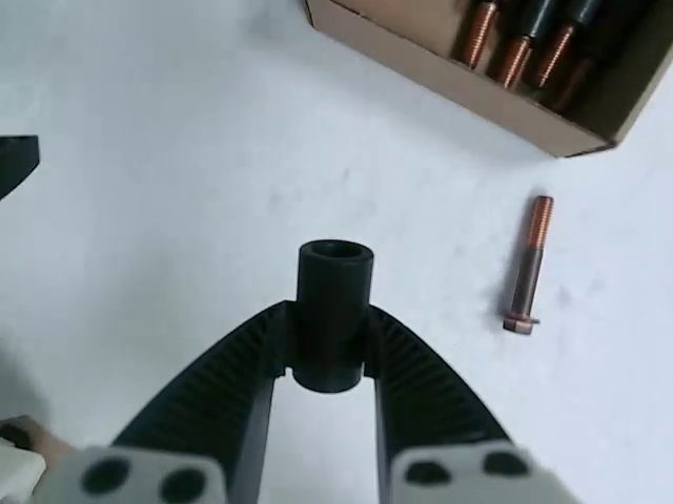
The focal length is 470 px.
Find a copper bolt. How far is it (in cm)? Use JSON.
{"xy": [526, 264], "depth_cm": 24.8}
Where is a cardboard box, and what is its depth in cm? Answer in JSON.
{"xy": [452, 79], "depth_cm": 21.6}
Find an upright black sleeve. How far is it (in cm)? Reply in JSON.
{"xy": [333, 295], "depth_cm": 12.4}
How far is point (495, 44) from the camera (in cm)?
24.0
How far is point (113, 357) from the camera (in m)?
0.271
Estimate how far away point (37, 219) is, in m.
0.262
